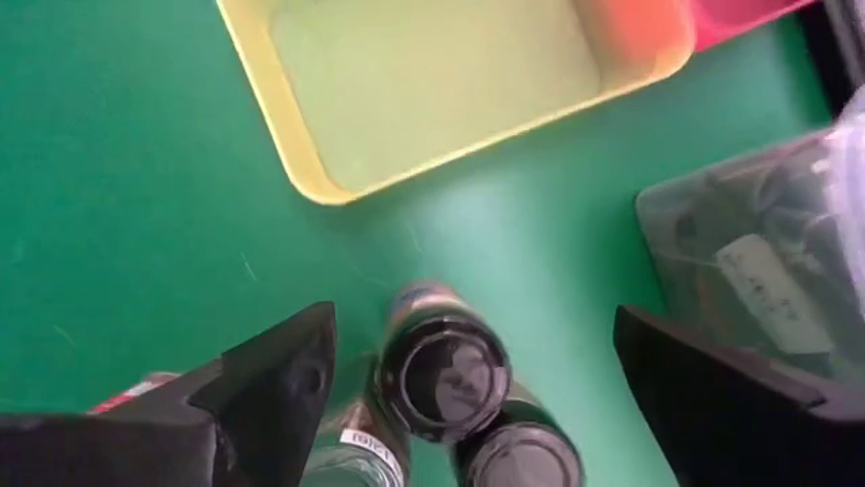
> Fingertip proximity: the yellow plastic tub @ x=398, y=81 or the black cap @ x=446, y=365?
The black cap.
